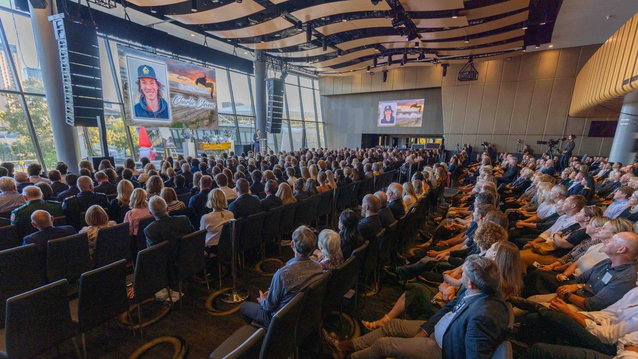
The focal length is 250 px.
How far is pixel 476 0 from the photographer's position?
7.36 meters

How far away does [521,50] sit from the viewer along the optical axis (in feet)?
42.2

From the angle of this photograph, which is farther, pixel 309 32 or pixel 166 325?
pixel 309 32

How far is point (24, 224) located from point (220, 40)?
10.1 m

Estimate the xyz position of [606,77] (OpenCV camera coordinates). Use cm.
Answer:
(828, -293, 730)

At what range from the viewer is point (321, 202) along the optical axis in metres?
4.94

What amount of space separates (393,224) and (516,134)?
15.7m

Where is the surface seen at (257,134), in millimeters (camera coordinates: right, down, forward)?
(-3120, -2287, 12859)

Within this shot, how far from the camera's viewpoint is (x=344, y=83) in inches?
768

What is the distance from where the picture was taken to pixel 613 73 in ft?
21.9

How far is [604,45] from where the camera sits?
8.43m

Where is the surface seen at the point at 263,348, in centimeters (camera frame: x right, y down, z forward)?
(-31, 96, 144)

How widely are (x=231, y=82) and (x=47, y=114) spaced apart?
23.8ft

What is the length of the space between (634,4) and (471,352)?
11.8 meters

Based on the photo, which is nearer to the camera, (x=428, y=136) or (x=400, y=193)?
(x=400, y=193)

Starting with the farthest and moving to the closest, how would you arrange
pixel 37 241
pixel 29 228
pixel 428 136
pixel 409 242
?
1. pixel 428 136
2. pixel 409 242
3. pixel 29 228
4. pixel 37 241

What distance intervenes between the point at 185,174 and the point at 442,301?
18.5 ft

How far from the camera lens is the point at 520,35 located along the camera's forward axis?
10297 mm

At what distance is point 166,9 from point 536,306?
34.5 feet

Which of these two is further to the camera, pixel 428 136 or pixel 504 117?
pixel 428 136

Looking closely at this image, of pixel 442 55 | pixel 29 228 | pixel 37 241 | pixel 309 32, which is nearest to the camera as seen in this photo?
pixel 37 241

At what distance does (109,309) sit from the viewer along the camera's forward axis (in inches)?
81.5

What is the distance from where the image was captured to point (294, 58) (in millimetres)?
13383
